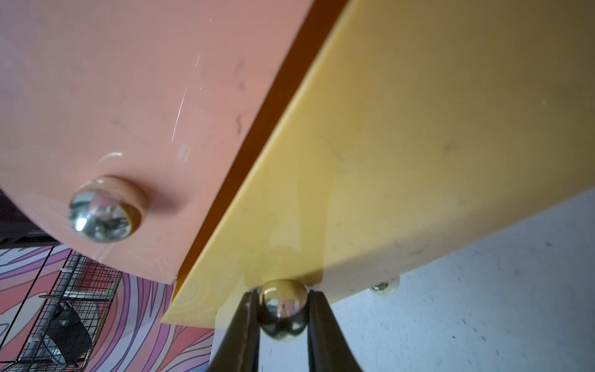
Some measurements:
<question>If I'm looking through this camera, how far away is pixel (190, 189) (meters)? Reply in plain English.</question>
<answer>Looking through the camera, pixel (190, 189) is about 0.075 meters away.</answer>
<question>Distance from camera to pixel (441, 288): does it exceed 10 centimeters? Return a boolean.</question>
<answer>true</answer>
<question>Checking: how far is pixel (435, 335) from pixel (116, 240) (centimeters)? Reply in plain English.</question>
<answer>The estimated distance from pixel (116, 240) to pixel (435, 335) is 20.5 centimeters.</answer>
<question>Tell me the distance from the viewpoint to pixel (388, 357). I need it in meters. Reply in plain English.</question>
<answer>The distance from the camera to pixel (388, 357) is 0.178 meters.</answer>
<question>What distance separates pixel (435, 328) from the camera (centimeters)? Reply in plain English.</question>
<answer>The z-distance from the camera to pixel (435, 328) is 15.5 centimeters.</answer>
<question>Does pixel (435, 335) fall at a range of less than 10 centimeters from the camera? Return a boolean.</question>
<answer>false</answer>
